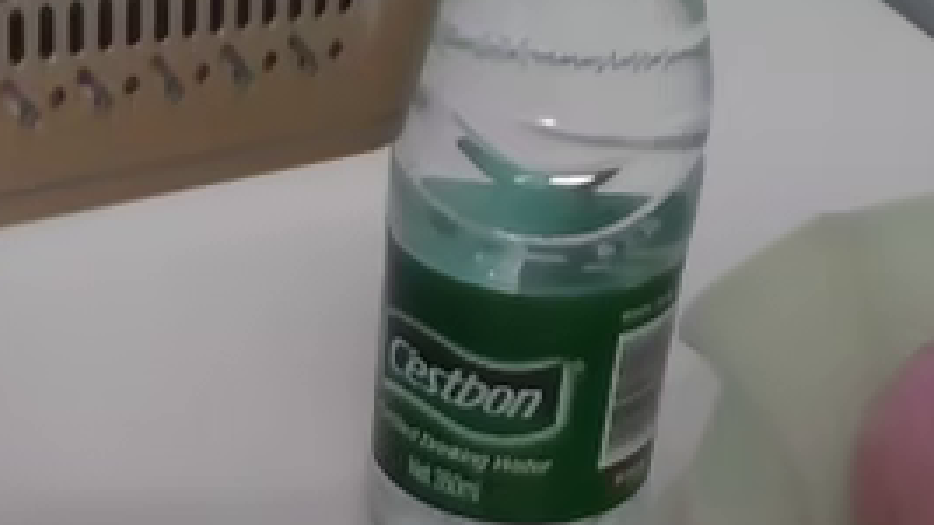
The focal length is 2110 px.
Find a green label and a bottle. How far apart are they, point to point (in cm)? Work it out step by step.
Green label: pixel (519, 404), depth ≈ 41.6 cm
Bottle: pixel (557, 131), depth ≈ 38.8 cm
Difference in the image plane ≈ 4.8 cm
Depth difference = 41.6 - 38.8 = 2.8 cm
Distance = sqrt(difference in the image plane^2 + depth difference^2) = sqrt(4.8^2 + 2.8^2) = 5.6 cm
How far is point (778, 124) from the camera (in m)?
0.656
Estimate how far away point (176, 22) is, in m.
0.239
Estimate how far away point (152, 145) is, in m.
0.246
